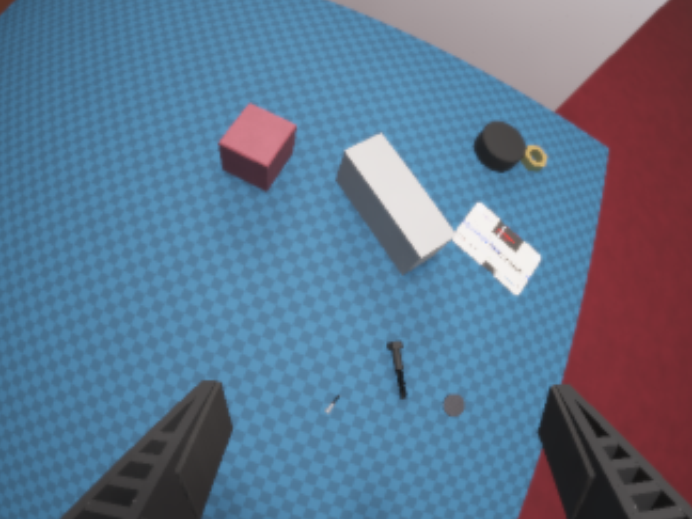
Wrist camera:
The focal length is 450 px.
3D distance between the coin near <453, 404> and the cylinder near <498, 146>: 257 mm
line length the card near <496, 248> to the bolt near <398, 366>: 155 mm
est. distance the block near <391, 203> to the point at <317, 453>: 210 mm
range to the block near <391, 203>: 360 mm
viewer distance to the bolt near <398, 366>: 365 mm
the point at <263, 242> distance from lens: 389 mm
estimated depth of the cylinder near <498, 146>: 433 mm
camera depth of the coin near <453, 404>: 370 mm
